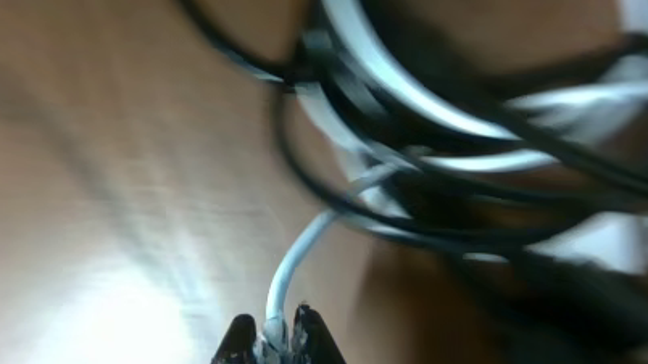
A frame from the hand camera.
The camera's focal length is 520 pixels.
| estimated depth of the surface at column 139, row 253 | 0.143 metres |
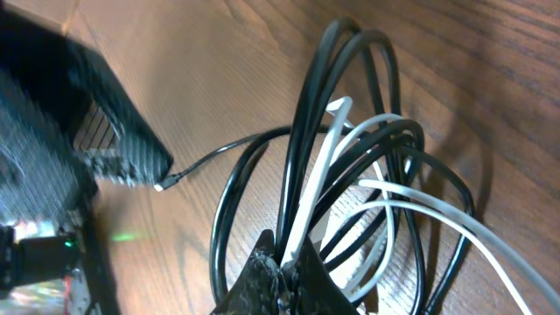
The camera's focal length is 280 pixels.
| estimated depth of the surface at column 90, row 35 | 0.586 metres |
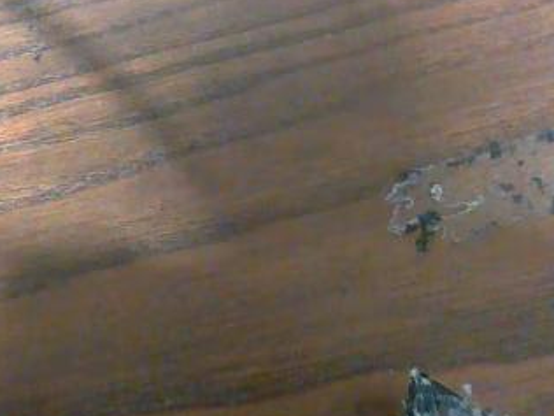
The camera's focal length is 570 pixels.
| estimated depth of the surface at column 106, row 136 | 0.107 metres |
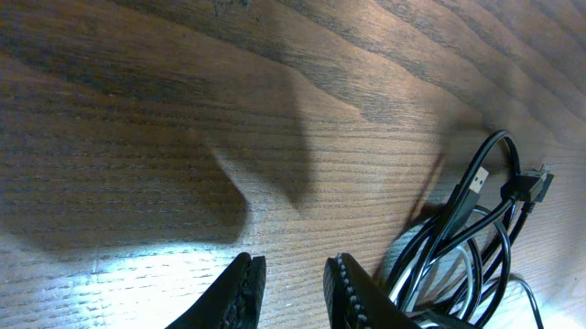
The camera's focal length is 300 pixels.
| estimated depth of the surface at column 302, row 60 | 0.091 metres |
